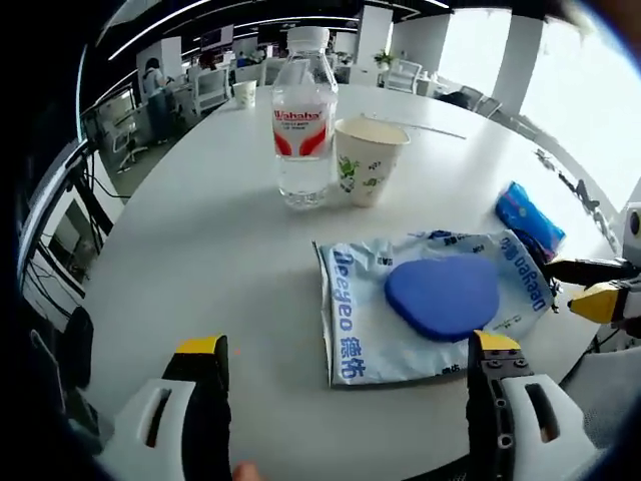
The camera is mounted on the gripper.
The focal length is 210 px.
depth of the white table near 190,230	189 mm
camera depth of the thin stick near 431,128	447 mm
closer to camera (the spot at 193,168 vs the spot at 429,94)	the spot at 193,168
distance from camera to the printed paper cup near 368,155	175 mm
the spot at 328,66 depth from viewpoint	121 mm
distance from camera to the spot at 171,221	195 mm
